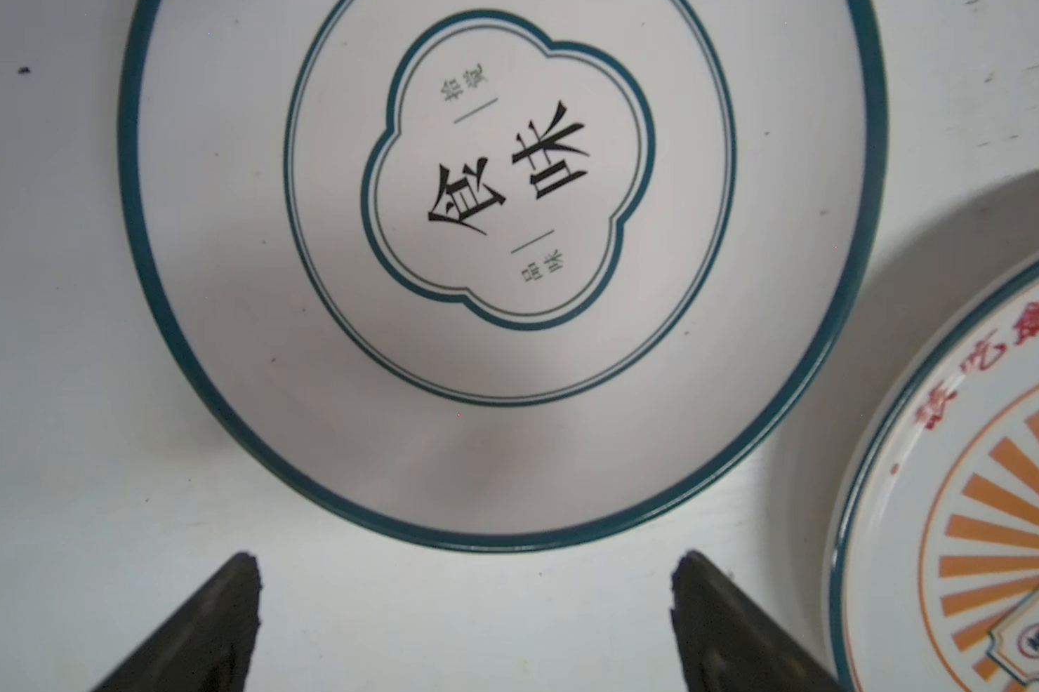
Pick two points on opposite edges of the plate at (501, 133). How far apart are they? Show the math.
Physical size ~ 18.1 cm
Opposite edges: (126, 221), (875, 221)
Size in pixels = 875 - 126 = 749 px
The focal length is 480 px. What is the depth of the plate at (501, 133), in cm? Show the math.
Depth = focal length * physical size / size in pixels = 480 * 18.1 / 749 = 11.6 cm
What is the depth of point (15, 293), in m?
0.137
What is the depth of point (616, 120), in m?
0.124
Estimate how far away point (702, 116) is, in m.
0.123
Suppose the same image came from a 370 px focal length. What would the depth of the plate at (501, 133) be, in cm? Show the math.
Depth = focal length * physical size / size in pixels = 370 * 18.1 / 749 = 8.9 cm
